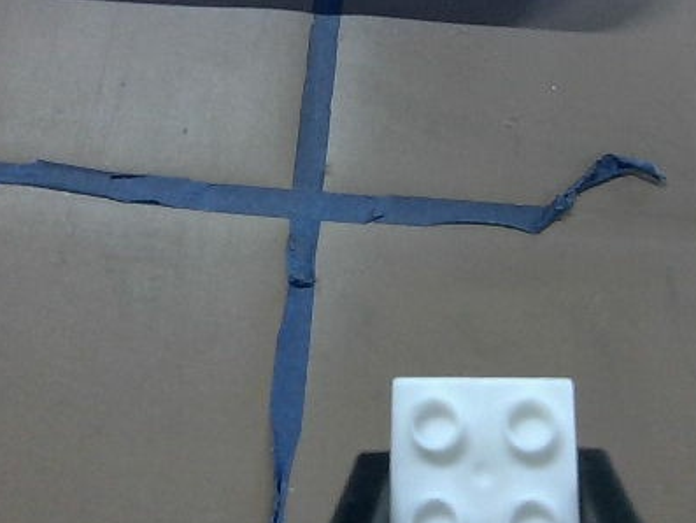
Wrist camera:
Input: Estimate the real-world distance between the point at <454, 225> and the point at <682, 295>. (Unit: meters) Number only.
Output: 0.077
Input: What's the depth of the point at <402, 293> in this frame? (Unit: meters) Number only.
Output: 0.256
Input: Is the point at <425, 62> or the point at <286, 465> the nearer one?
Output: point at <286, 465>
